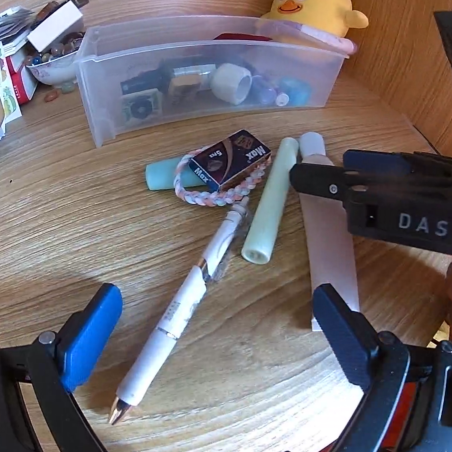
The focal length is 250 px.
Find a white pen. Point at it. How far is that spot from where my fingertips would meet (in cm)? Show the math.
Where the fingertips would meet: pixel (216, 282), depth ~ 13.1 cm
White pen: pixel (173, 315), depth ~ 10.4 cm
Forward = object depth - fingertip depth = 10.4 - 13.1 = -2.7 cm
Right of the fingertips ~ -1.9 cm
Down from the fingertips ~ 0.9 cm
Distance = sqrt(forward**2 + right**2 + down**2) = sqrt((-2.7)**2 + (-1.9)**2 + 0.9**2) = 3.4 cm
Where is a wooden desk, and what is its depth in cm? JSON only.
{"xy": [18, 248], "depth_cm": 12.3}
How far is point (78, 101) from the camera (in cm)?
22.9
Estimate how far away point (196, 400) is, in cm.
8.9
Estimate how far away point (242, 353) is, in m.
0.105
